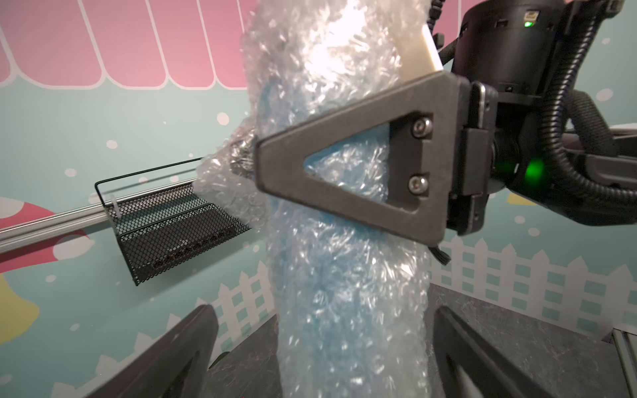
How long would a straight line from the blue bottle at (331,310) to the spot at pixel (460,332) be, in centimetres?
Around 4.6 centimetres.
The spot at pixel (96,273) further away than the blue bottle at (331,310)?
Yes
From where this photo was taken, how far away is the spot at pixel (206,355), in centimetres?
Approximately 8.4 centimetres.
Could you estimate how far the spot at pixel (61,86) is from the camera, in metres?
0.380 metres or so.
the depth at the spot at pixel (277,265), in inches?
Roughly 3.8 inches.
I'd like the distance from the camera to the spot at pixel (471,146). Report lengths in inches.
Estimated at 3.7 inches.
